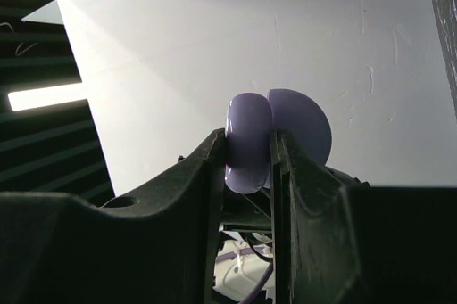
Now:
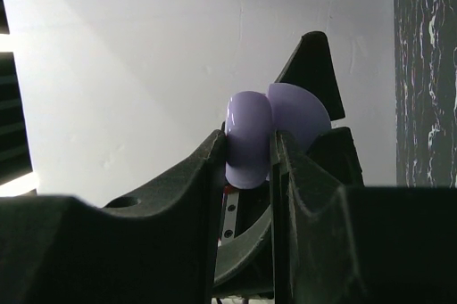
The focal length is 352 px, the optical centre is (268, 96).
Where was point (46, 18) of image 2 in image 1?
[108, 62]
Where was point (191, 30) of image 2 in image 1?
[232, 50]
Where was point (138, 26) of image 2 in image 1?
[185, 54]
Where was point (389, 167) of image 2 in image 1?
[455, 155]
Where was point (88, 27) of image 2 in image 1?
[143, 63]
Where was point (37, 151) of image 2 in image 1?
[119, 183]
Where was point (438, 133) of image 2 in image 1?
out of view
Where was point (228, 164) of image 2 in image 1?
moved
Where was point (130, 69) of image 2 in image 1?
[184, 96]
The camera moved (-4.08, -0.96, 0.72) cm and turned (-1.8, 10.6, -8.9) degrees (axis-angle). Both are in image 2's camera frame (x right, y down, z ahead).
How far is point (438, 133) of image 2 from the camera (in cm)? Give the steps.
In image 1: out of view, so can't triangulate
Depth by eye ≈ 44.7 cm
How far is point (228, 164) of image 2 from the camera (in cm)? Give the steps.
In image 1: it moved, so can't triangulate
Depth by eye ≈ 14.7 cm
